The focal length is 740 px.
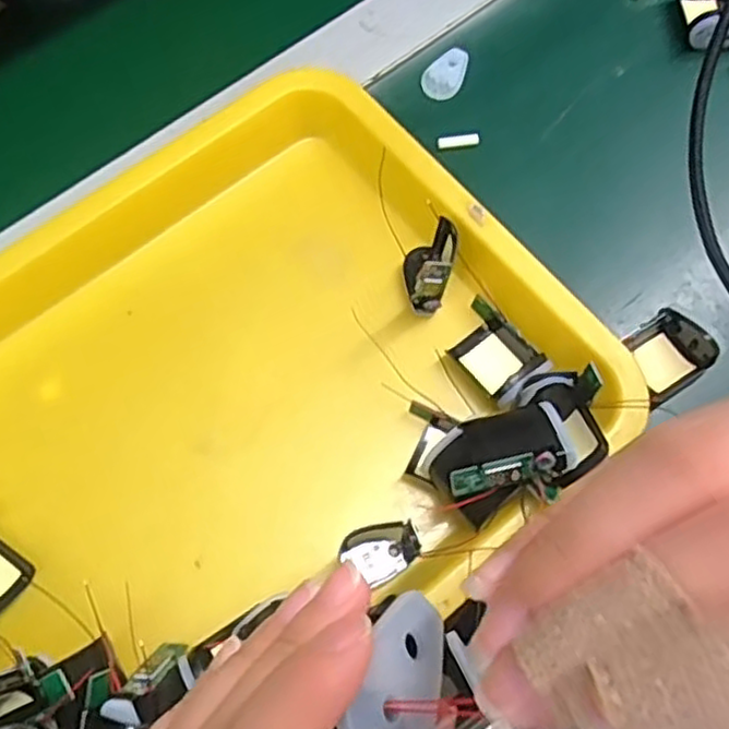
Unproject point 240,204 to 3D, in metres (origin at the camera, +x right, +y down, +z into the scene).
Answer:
(-0.065, -0.084, 0.392)

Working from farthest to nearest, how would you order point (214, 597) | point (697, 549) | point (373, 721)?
point (214, 597) → point (373, 721) → point (697, 549)

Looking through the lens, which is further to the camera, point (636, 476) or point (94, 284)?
point (94, 284)

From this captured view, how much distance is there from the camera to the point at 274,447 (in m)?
0.362

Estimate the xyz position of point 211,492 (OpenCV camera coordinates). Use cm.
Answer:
(-7.3, 6.1, 35.6)

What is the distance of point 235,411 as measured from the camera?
0.369 metres

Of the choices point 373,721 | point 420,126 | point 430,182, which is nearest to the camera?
point 373,721

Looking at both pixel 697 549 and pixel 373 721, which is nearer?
pixel 697 549

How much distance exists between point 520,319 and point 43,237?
24.5 cm

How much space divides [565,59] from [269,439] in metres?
0.284

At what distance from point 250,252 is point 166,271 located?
1.75 inches

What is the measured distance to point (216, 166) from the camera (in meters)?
0.393

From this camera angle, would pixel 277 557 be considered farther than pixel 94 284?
No

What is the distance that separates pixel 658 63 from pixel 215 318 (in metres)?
0.298

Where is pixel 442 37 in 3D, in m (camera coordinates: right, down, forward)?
(0.046, -0.194, 0.441)

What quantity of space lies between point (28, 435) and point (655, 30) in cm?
41.8

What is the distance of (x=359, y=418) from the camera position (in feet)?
1.195

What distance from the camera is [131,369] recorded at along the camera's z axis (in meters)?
0.374

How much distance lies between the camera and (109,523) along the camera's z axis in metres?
0.349

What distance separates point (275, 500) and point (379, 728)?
222 millimetres

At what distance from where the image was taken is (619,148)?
427 mm

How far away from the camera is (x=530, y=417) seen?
0.318 metres

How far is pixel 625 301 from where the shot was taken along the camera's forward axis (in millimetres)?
397
